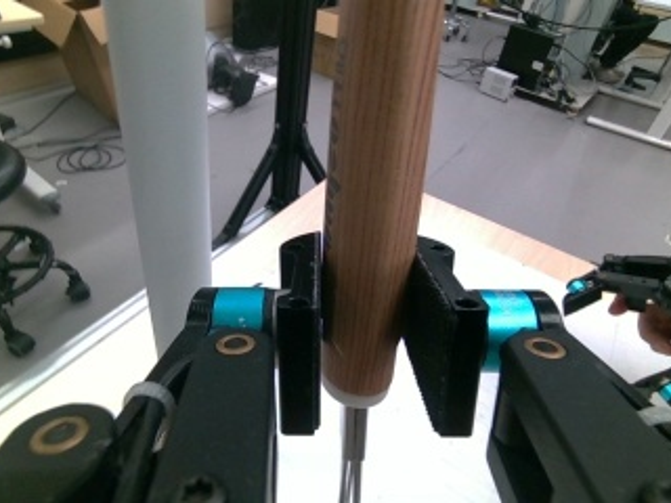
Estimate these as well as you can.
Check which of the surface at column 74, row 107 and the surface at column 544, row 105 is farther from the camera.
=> the surface at column 544, row 105
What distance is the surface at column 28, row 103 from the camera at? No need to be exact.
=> around 2.1 m
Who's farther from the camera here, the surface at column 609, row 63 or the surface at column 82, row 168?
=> the surface at column 609, row 63
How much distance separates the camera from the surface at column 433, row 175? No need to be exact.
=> around 2.2 m
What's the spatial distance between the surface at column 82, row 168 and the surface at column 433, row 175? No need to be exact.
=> around 1.5 m
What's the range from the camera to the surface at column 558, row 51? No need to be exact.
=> around 3.0 m
